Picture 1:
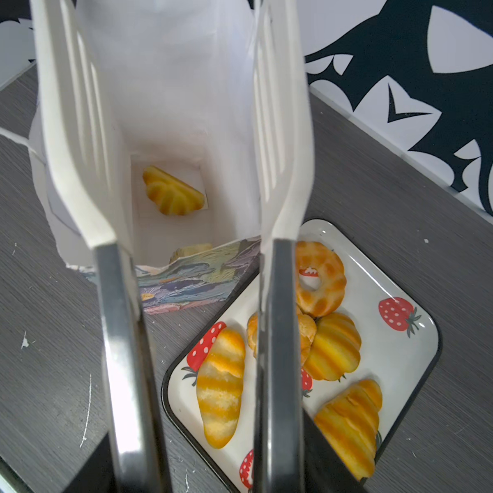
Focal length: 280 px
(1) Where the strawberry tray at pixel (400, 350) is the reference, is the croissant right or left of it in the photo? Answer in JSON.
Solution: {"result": "left"}
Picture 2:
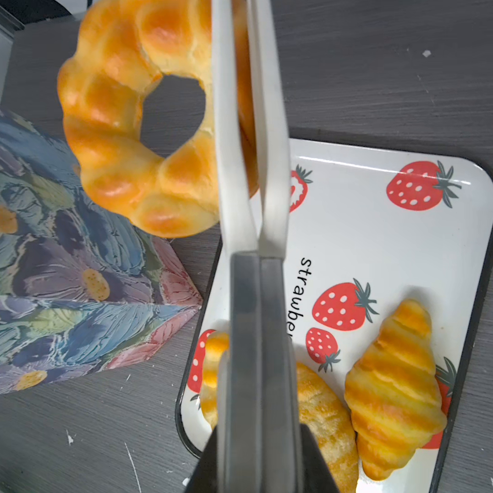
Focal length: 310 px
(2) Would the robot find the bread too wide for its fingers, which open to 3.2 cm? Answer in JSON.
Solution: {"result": true}
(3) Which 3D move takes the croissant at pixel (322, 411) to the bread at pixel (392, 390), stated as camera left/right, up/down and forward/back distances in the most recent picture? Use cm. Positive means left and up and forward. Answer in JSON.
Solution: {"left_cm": -5.3, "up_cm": 2.8, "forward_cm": -2.6}
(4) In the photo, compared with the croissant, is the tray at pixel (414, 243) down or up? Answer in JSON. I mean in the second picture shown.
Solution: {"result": "up"}
